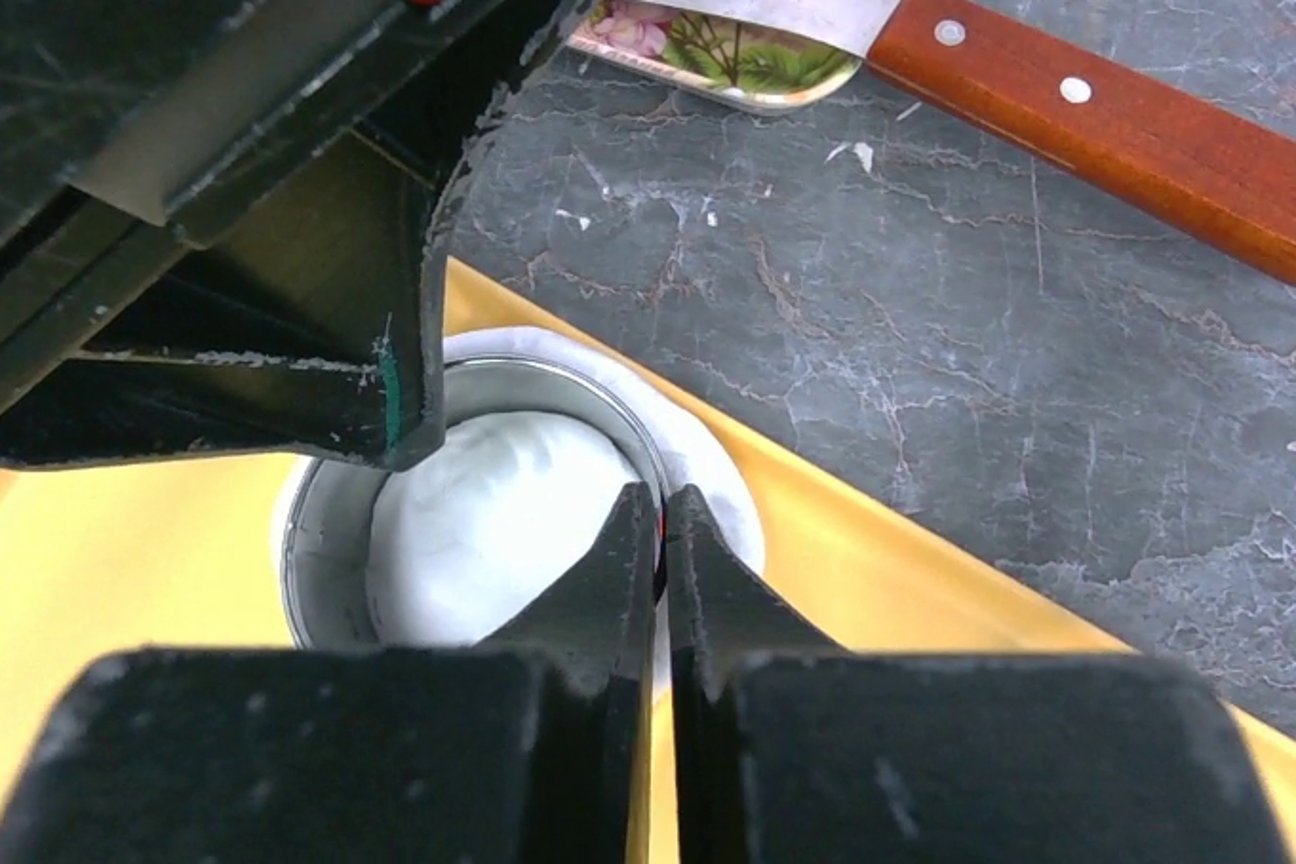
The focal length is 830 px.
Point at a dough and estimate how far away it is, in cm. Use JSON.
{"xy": [493, 512], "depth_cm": 17.3}
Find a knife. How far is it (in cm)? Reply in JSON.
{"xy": [1295, 212], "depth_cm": 16.7}
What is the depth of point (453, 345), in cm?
17.2
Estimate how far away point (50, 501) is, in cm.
18.7
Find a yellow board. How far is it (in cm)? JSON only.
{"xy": [44, 569], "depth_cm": 18.4}
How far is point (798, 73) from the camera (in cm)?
20.6
